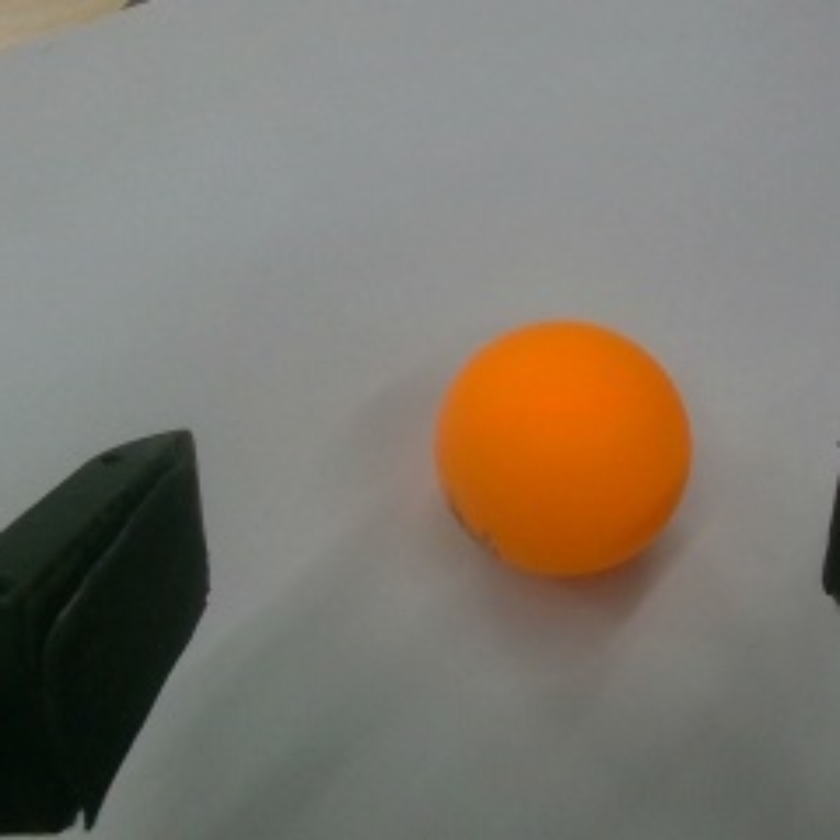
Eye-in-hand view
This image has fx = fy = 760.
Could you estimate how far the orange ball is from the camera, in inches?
Close to 4.2 inches.
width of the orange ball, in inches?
About 1.5 inches across.
